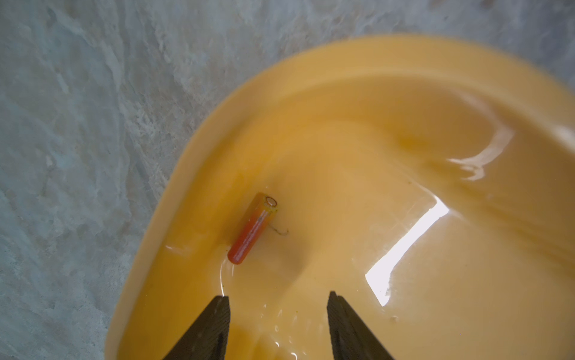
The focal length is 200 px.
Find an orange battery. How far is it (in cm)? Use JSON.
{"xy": [262, 210], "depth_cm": 10.5}
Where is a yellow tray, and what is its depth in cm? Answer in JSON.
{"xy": [440, 260], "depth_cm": 9.7}
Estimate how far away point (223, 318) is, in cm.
8.4
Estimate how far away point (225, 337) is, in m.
0.09
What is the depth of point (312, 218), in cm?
10.3
